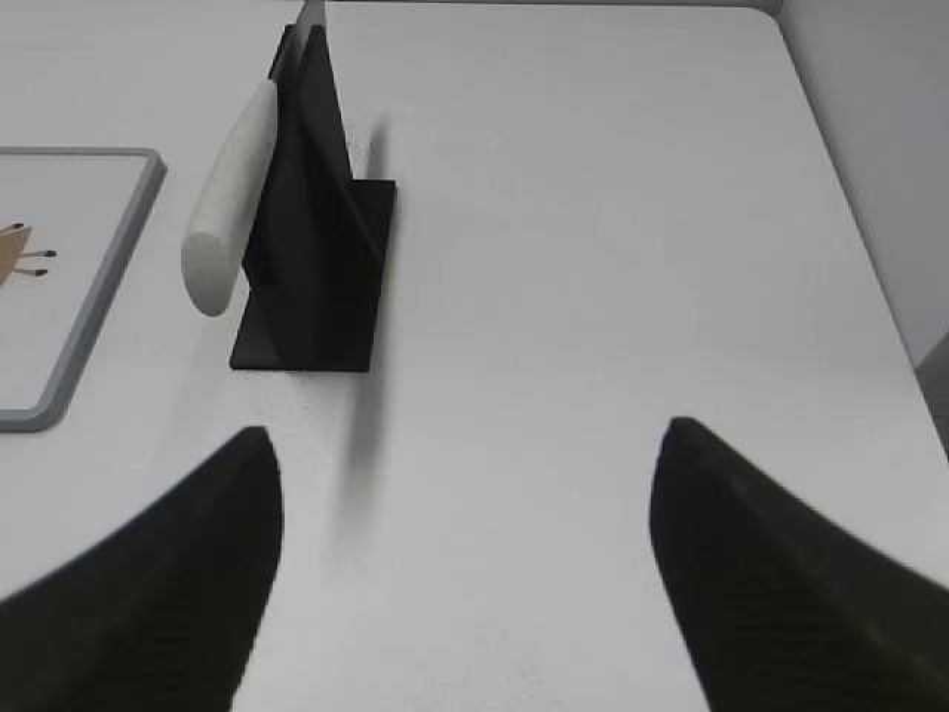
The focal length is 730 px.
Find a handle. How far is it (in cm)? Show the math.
Location: (230, 195)
Edge pixels: (203, 187), (259, 203)
Apparent span = sqrt((259 - 203)**2 + (203 - 187)**2) = 58 px
Actual span ~ 2.3 cm
Depth = focal length * actual span / apparent span = 730 * 2.3 / 58 = 28.9 cm
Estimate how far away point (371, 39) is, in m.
0.600
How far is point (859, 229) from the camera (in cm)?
48.4
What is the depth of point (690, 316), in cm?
43.1
